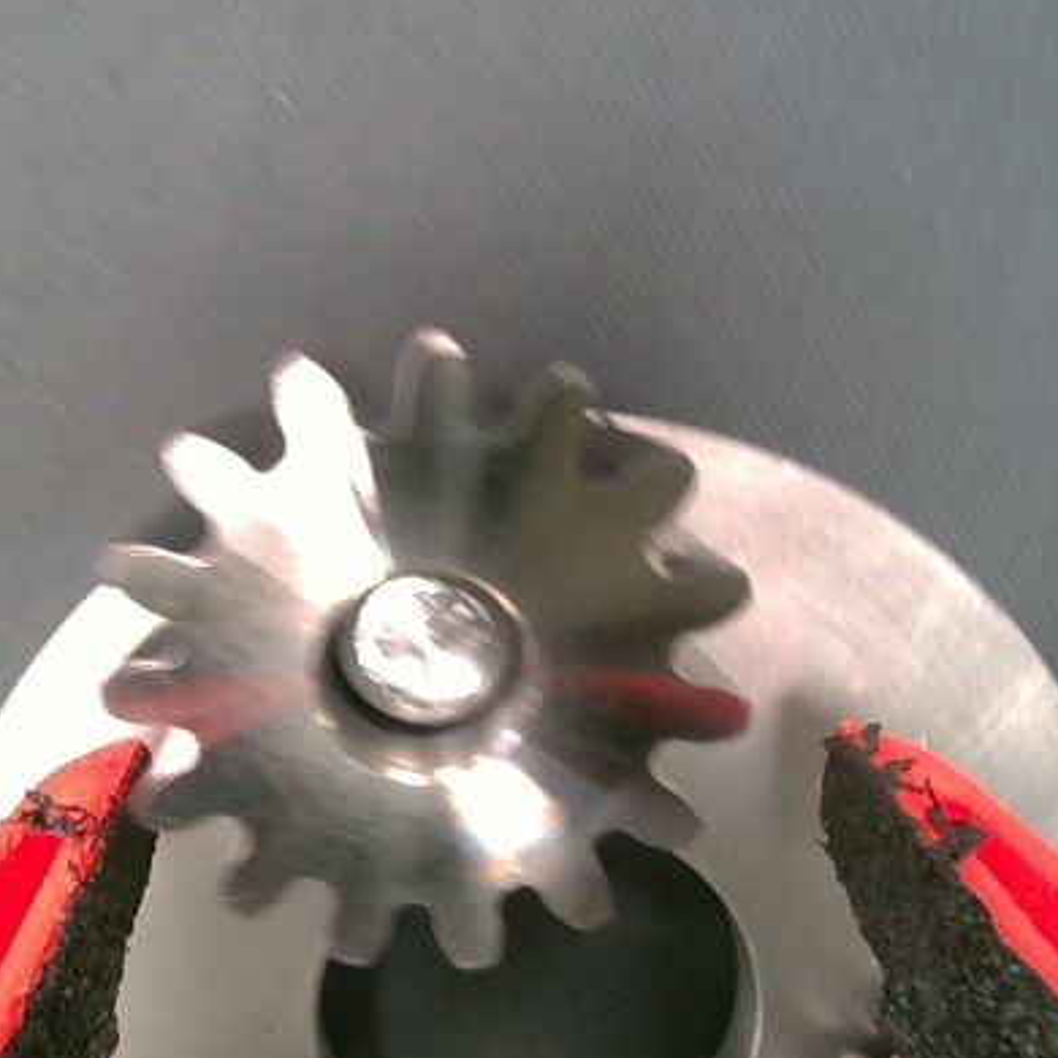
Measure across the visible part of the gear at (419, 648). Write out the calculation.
Actual span ≈ 4.2 cm
Opposite edges: (142, 648), (674, 648)
Span in the image = 674 − 142 = 532 px
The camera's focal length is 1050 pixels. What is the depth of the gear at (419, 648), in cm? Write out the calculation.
Distance from the camera = focal length × actual span ÷ span in the image = 1050 × 4.2 ÷ 532 = 8.3 cm
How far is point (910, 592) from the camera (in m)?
0.111
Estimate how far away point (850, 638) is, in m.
0.110
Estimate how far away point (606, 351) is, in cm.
12.3
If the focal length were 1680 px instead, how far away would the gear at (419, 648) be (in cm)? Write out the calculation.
Distance from the camera = focal length × actual span ÷ span in the image = 1680 × 4.2 ÷ 532 = 13.3 cm
